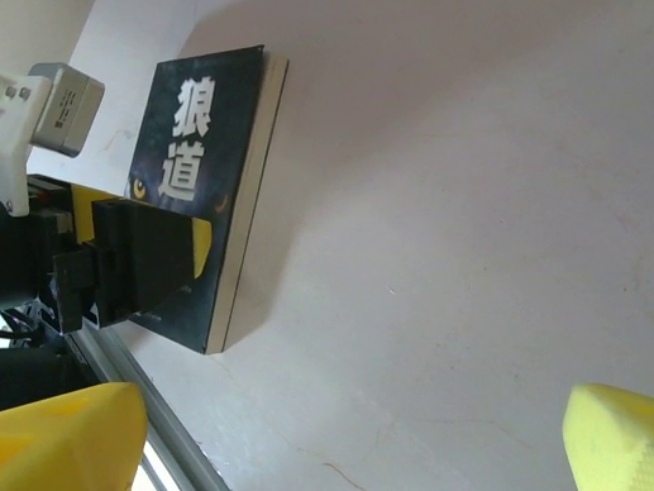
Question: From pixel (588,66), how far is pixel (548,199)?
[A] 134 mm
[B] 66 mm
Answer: [B]

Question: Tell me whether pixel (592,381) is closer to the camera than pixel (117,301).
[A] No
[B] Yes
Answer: [B]

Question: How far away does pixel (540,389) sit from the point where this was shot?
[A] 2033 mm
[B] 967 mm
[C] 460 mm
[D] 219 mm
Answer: [D]

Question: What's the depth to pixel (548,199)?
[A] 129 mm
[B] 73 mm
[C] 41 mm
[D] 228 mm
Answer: [D]

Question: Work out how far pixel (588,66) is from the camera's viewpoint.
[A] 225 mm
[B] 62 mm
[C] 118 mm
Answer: [A]

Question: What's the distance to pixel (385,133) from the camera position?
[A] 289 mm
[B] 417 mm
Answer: [A]

